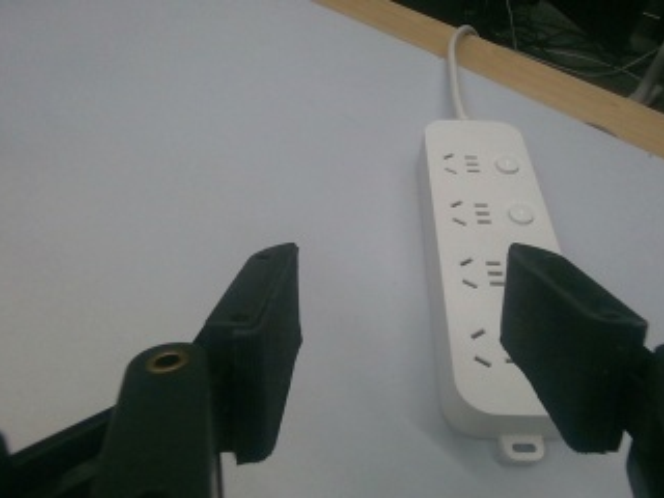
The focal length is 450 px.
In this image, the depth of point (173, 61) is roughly 0.413 m.
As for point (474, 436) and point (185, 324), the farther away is point (185, 324).
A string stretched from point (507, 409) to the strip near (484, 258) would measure 0.079 m.
